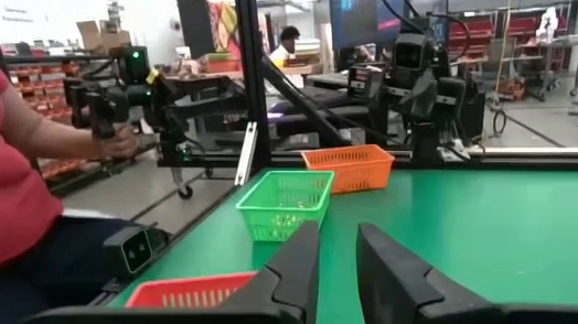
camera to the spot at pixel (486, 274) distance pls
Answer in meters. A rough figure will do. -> The depth is 0.43 m.
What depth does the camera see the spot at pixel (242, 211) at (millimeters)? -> It's roughly 515 mm from the lens.
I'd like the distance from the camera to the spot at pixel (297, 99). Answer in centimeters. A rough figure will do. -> Estimated at 86 cm.
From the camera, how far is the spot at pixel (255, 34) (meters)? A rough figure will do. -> The depth is 0.75 m.
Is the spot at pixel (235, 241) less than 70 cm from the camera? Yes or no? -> Yes.
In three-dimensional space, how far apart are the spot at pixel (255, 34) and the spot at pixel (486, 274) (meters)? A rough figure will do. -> About 0.60 m apart.
